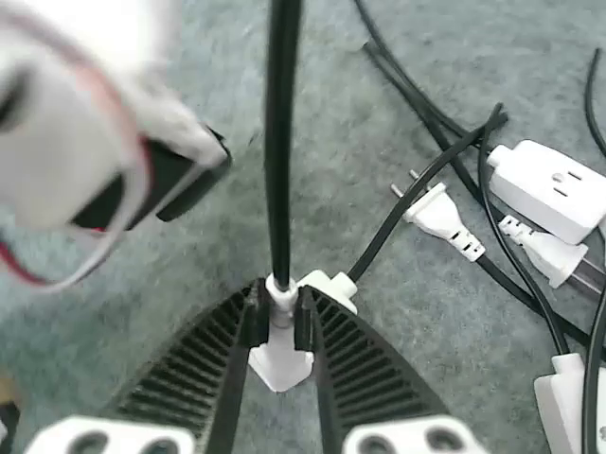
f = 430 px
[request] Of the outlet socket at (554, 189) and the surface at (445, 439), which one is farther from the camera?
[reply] The outlet socket at (554, 189).
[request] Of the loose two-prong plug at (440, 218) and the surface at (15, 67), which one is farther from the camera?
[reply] The loose two-prong plug at (440, 218).
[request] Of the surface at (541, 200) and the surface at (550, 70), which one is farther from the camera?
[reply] The surface at (550, 70).
